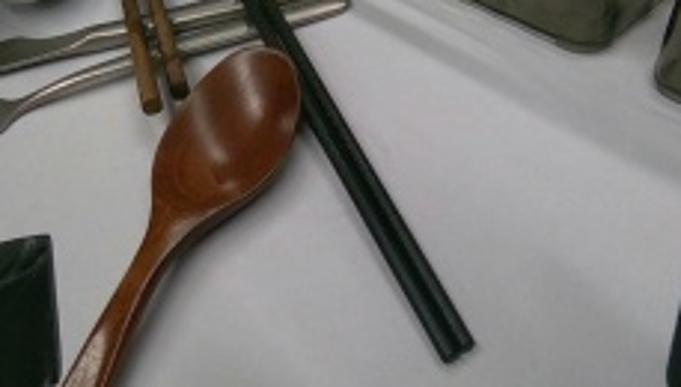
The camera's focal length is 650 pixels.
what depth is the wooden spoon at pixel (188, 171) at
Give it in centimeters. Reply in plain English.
The depth of the wooden spoon at pixel (188, 171) is 18.7 cm.
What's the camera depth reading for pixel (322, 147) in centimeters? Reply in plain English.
From the viewpoint of this photo, pixel (322, 147) is 20.0 cm away.
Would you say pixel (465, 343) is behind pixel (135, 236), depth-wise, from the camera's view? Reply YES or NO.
NO
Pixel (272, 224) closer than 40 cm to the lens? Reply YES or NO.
YES
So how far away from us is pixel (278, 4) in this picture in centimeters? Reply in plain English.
Pixel (278, 4) is at a depth of 25.3 cm.
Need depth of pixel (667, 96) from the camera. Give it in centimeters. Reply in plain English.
From the look of it, pixel (667, 96) is 20.3 cm from the camera.
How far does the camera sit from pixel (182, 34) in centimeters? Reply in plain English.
In camera coordinates, pixel (182, 34) has a depth of 24.8 cm.
